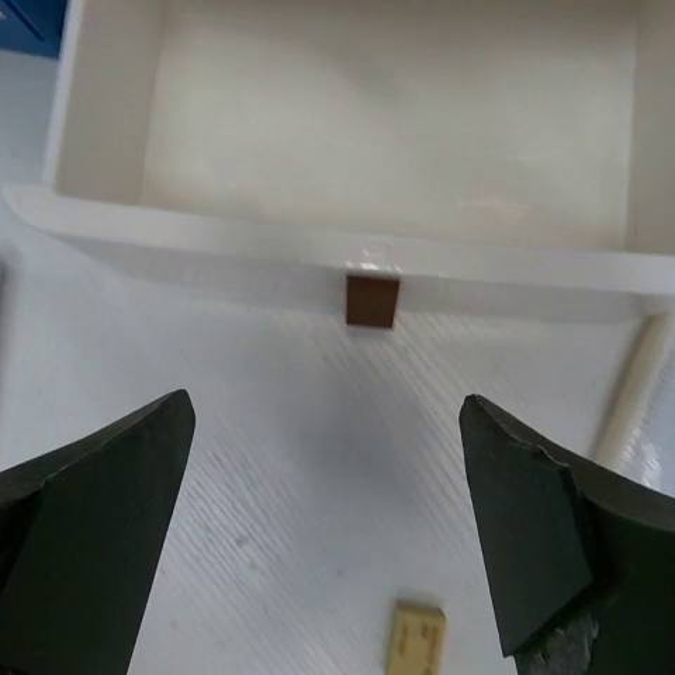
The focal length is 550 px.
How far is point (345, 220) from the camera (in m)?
0.263
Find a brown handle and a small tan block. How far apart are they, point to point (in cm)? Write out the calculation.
Brown handle: pixel (370, 300), depth ≈ 22.5 cm
Small tan block: pixel (416, 640), depth ≈ 23.6 cm
Offset in the image plane ≈ 14.7 cm
Depth offset = 23.6 - 22.5 = 1.1 cm
Total distance = √(offset in the image plane² + depth offset²) = √(14.7² + 1.1²) = 14.7 cm
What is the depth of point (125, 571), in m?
0.106
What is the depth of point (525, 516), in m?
0.098
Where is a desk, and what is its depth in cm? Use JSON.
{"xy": [251, 466], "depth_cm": 25.5}
